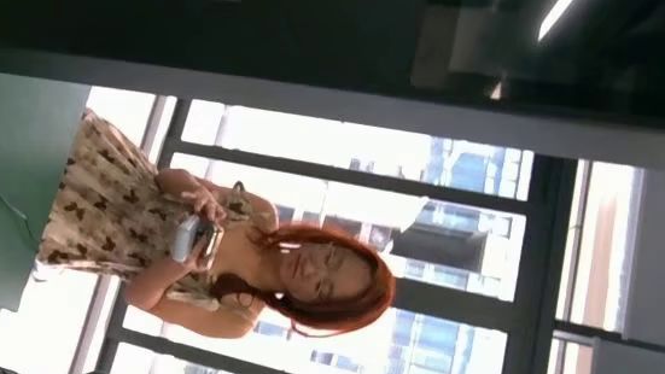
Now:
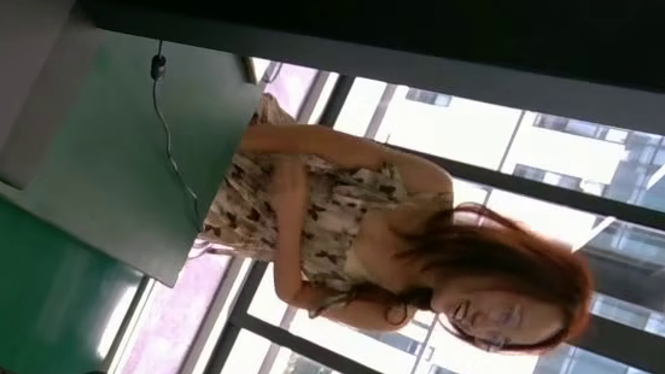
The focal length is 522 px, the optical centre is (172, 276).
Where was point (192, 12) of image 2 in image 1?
out of view
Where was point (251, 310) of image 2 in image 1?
[126, 324]
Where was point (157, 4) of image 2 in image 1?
out of view
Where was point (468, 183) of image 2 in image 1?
[312, 179]
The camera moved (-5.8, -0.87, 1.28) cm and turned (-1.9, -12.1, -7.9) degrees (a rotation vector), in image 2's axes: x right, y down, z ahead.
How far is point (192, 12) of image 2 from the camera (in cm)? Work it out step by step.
Same point in image 1: out of view, so can't triangulate
Depth by eye: about 34.5 cm
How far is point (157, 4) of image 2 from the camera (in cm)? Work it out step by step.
Same point in image 1: out of view, so can't triangulate
Depth by eye: about 35.7 cm
